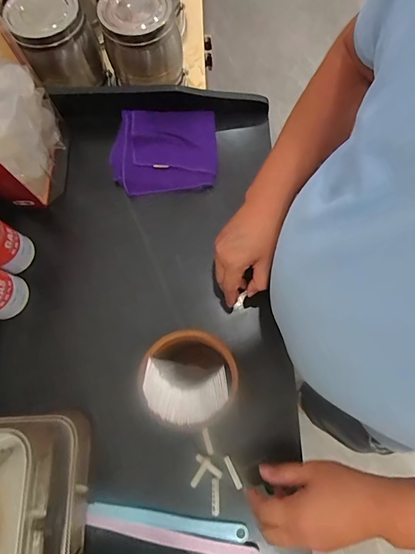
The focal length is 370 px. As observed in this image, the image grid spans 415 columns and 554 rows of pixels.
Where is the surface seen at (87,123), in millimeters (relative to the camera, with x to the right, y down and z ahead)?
(-212, -276, 639)

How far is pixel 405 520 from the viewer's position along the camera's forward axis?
36.6 centimetres

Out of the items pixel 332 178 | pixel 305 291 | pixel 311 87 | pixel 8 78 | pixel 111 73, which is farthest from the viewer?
pixel 111 73

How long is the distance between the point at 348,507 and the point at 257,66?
2.00 meters

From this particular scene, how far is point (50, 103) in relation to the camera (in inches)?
23.43

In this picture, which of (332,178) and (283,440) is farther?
(283,440)

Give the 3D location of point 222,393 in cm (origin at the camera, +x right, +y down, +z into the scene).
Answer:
(1.7, 11.3, 38.0)

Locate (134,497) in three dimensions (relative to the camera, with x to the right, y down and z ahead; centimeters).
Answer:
(-9.2, 28.2, 51.4)

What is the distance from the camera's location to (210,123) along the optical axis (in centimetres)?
61.9

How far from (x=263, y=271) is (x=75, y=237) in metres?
0.34

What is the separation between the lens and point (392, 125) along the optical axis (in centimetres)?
22.5

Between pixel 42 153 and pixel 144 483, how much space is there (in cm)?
49.3

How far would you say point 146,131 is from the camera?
61.9 cm

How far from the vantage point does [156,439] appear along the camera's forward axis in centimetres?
55.0

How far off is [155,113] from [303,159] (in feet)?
1.03

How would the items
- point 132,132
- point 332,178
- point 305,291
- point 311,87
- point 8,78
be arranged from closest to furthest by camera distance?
point 332,178
point 305,291
point 311,87
point 8,78
point 132,132

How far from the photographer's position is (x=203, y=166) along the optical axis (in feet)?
2.01

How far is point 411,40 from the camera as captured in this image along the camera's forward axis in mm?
208

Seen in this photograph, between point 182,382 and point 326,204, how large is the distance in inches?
8.93

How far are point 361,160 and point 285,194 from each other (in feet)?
0.64

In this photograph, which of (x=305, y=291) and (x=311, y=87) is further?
(x=311, y=87)

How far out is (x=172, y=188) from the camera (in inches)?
24.43

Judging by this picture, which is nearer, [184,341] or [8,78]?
[184,341]
